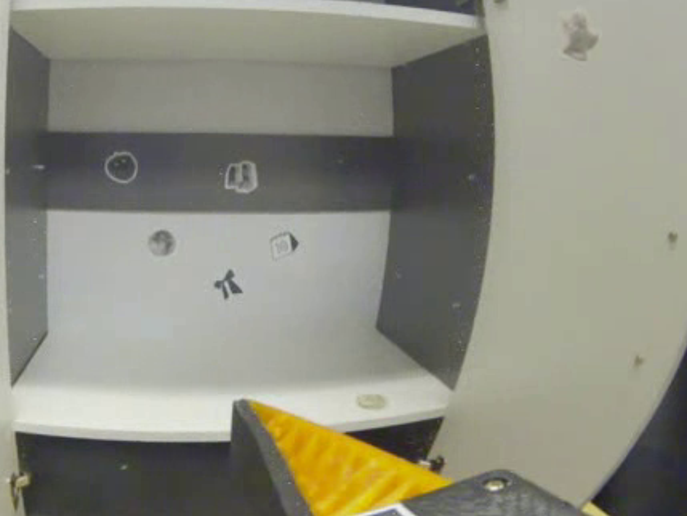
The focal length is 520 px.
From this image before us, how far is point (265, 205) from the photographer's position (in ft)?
2.34

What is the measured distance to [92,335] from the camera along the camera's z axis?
672 mm

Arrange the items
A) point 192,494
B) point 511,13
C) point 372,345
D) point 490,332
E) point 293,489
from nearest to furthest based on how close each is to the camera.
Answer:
point 293,489 < point 511,13 < point 490,332 < point 192,494 < point 372,345

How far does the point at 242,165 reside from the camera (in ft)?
2.25

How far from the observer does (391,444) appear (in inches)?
27.03

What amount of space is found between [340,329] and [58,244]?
0.45 metres

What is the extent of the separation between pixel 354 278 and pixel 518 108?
15.73 inches

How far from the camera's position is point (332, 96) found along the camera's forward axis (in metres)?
0.71

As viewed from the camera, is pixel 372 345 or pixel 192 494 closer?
pixel 192 494

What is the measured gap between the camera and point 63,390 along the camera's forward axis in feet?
1.65

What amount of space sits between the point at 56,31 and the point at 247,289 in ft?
1.56

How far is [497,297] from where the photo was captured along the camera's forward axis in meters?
0.53

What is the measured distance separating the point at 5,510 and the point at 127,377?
0.24m

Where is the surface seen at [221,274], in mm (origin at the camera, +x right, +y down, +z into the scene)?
(-173, 27, 720)

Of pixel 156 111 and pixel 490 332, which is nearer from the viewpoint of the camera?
pixel 490 332

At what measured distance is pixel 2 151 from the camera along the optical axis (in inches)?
13.65

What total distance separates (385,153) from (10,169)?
0.52 metres

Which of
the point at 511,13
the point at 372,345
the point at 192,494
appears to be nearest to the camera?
the point at 511,13

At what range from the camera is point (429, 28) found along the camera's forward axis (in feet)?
1.68

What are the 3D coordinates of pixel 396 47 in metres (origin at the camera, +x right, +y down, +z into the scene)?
(0.086, -0.281, 0.597)

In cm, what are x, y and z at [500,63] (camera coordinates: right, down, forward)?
(18.5, -20.7, 49.6)

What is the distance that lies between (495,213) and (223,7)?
1.187 ft

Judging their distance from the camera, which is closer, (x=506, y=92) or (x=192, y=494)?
(x=506, y=92)
